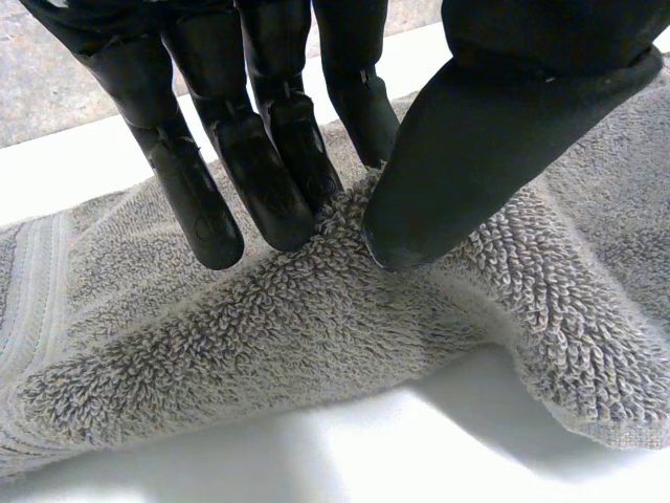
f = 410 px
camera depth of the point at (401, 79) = 564 mm.
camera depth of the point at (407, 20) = 840 mm.
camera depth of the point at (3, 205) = 412 mm.
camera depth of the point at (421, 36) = 797 mm.
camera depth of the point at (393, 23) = 820 mm.
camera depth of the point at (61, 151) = 517 mm.
